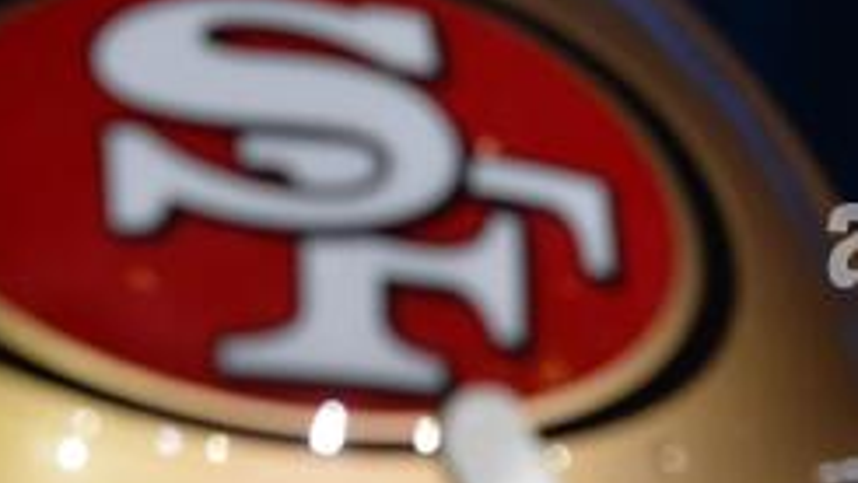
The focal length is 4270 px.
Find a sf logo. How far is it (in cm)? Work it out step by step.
Position in the image: (330, 173)
Endpoints: (99, 33), (534, 299)
Size in the image = √((534 - 99)² + (299 - 33)²) = 510 px
True size ≈ 8.4 cm
Depth = focal length × true size / size in the image = 4270 × 8.4 / 510 = 70.3 cm
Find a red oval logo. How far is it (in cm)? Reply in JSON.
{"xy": [295, 194], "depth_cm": 69.7}
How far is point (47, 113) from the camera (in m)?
0.693
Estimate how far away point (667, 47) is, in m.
0.761
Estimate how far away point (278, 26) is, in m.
0.718
